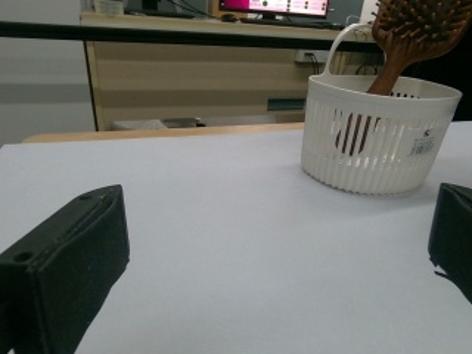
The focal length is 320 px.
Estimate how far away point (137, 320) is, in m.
0.18
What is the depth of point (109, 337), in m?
0.17
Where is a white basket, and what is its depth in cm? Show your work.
Pixel: (375, 160)
Edge pixels: (306, 123), (440, 144)
Size in the image = sqrt((440 - 306)^2 + (144 - 123)^2) = 136 px
Actual size ≈ 13.3 cm
Depth = focal length * actual size / size in the image = 320 * 13.3 / 136 = 31.3 cm
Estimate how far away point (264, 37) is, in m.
1.13
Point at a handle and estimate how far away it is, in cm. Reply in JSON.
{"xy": [354, 25], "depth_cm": 34.6}
